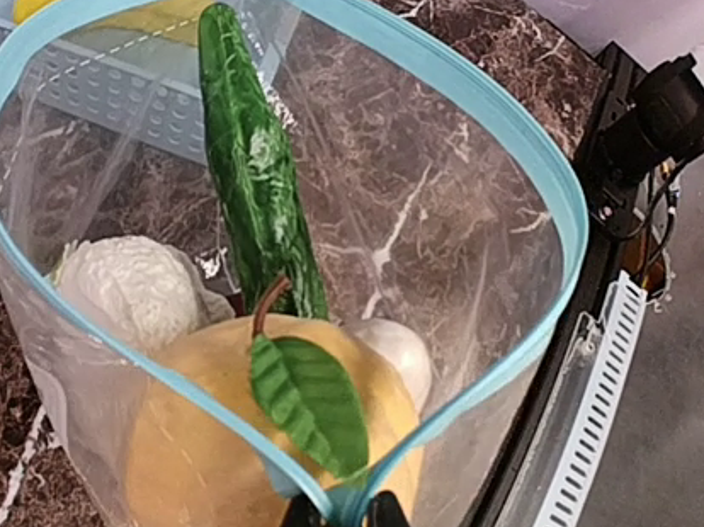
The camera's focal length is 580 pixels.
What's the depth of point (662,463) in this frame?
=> 44.5 cm.
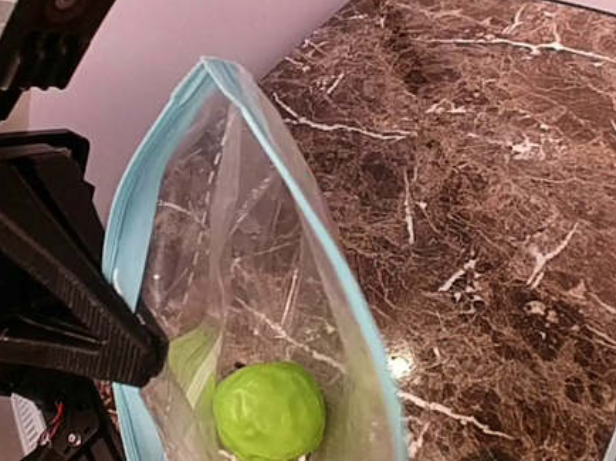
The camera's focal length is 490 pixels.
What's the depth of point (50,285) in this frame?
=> 11.9 cm.
